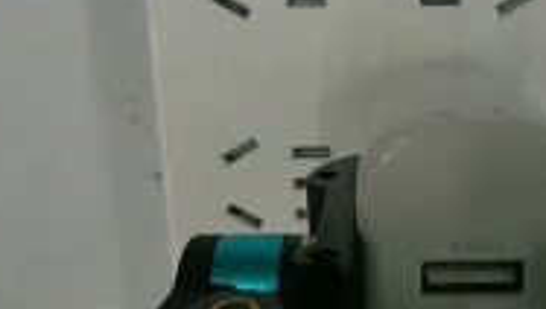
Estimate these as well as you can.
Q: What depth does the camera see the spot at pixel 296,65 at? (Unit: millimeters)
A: 126 millimeters, roughly.
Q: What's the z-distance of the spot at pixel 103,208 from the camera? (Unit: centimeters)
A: It's about 17.0 centimeters away.
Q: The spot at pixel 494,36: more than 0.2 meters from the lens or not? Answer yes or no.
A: no
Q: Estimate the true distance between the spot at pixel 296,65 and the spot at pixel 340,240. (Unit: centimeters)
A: Just about 5.3 centimeters.
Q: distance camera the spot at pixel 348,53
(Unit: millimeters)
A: Approximately 123 millimeters.
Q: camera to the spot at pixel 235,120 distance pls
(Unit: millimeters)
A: Somewhere near 130 millimeters.
